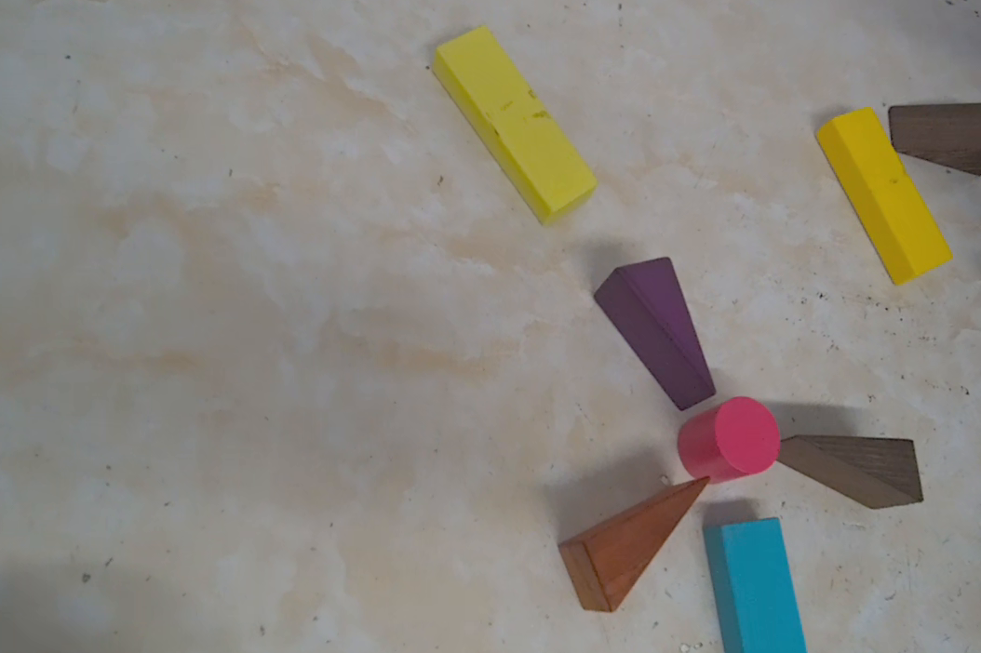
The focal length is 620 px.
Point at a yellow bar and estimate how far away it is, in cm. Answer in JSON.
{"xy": [488, 86], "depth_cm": 28.2}
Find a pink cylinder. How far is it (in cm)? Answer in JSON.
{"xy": [730, 444], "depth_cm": 24.9}
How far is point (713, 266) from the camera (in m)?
0.305
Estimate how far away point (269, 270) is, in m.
0.249
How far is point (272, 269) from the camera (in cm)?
25.0
